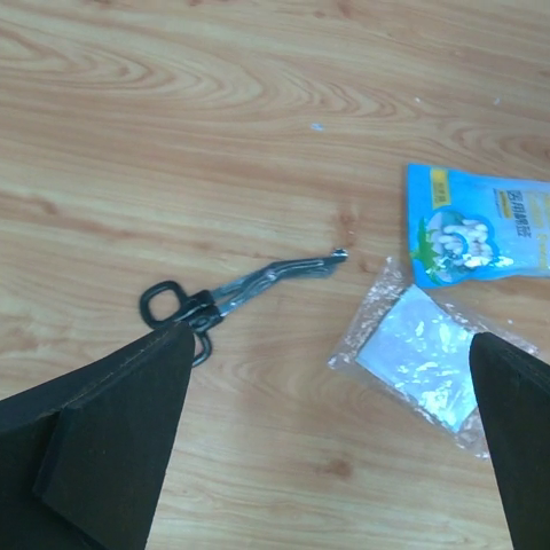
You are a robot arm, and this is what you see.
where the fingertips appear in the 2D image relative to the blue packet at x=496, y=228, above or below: Below.
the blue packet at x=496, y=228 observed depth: 0.352 m.
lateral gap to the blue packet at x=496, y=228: 0.115 m right.
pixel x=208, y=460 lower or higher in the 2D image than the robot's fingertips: Lower.
